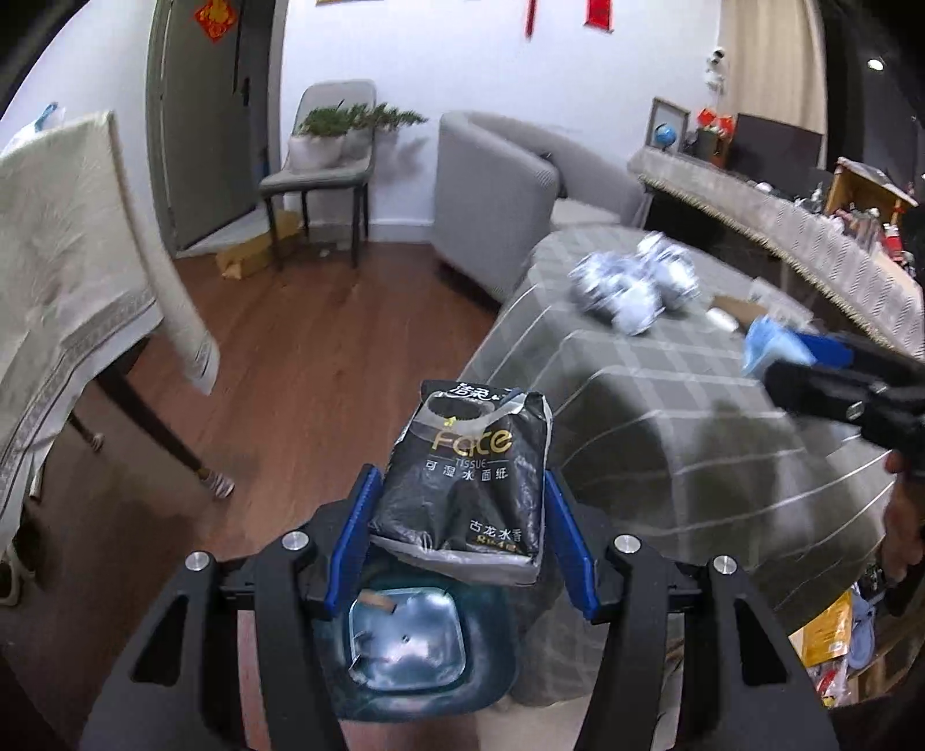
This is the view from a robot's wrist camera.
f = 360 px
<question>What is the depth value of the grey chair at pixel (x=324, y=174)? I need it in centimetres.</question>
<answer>104.4 centimetres</answer>
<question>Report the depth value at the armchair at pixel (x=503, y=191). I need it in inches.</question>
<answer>35.5 inches</answer>
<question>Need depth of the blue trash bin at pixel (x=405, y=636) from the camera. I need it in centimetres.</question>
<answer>47.1 centimetres</answer>
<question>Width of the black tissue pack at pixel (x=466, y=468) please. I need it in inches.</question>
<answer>2.0 inches</answer>
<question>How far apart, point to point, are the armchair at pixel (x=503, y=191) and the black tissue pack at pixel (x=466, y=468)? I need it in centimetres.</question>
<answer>98.2 centimetres</answer>
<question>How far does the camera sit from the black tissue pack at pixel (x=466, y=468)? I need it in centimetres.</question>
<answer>11.2 centimetres</answer>
